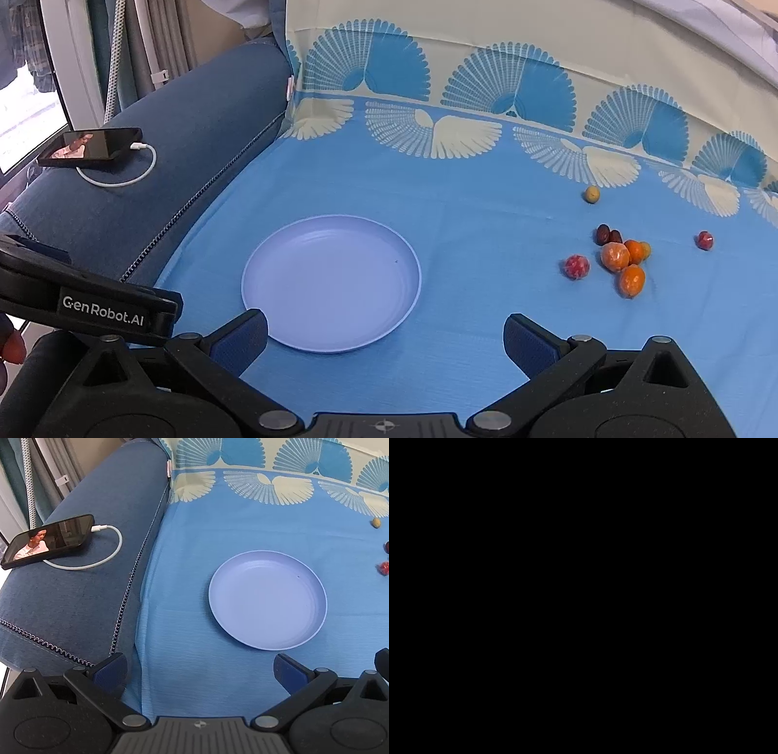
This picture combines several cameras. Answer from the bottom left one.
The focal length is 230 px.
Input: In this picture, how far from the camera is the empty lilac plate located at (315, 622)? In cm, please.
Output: 32.8 cm.
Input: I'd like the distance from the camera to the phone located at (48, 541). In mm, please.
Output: 279 mm.
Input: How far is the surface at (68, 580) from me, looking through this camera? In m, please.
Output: 0.266 m.
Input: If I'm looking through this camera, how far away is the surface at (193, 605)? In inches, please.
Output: 15.4 in.
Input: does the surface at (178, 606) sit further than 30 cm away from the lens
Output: Yes.
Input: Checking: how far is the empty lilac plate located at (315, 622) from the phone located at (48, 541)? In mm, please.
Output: 435 mm.
